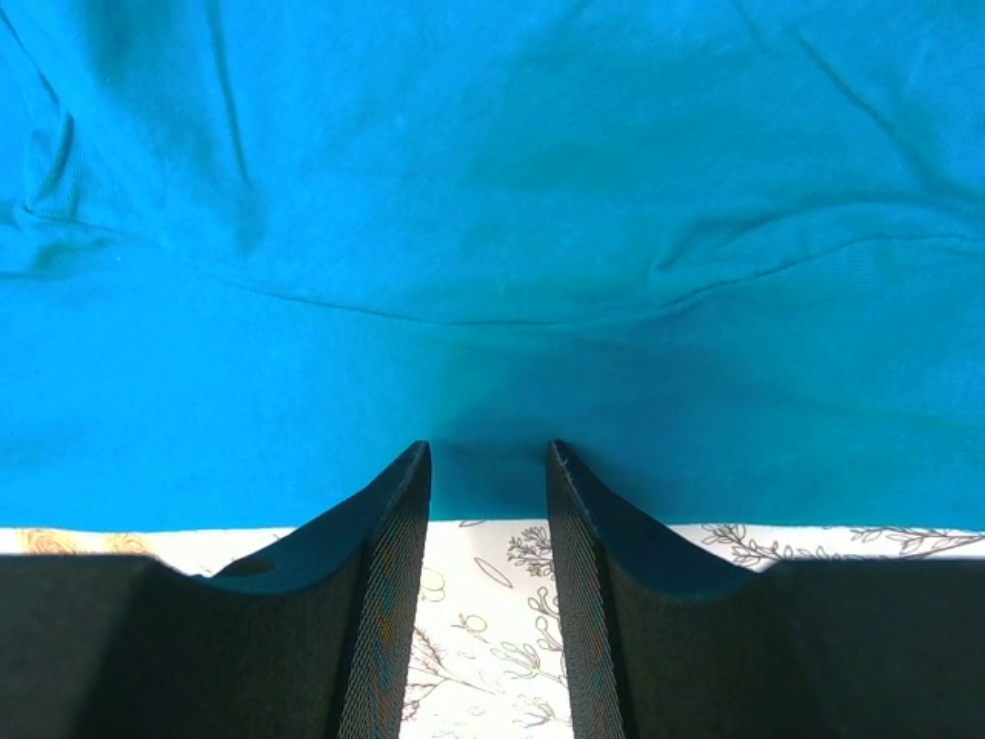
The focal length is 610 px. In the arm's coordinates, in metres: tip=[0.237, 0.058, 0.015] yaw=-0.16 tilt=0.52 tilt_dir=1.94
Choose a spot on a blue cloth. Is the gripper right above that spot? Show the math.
Blue cloth: pixel (665, 237)
Spot straight below the gripper: (493, 443)
Error right in the image ≈ 0.037 m
Error up in the image ≈ 0.056 m
Image right, in the arm's axes = (cos(yaw), sin(yaw)) = (cos(-0.16), sin(-0.16)) = (0.987, -0.159)
Image up, in the arm's axes = (-sin(yaw), cos(yaw)) = (0.159, 0.987)
Move = error right · image right + error up · image up = 0.037 · (0.987, -0.159) + 0.056 · (0.159, 0.987) = (0.045, 0.049) m
Target = tip + move = (0.237, 0.058) + (0.045, 0.049) = (0.282, 0.107) m
Distance to move = √(0.045² + 0.049²) = 0.067 m
Lined up (within 0.02 m)? 0.067 ≥ 0.02, so no
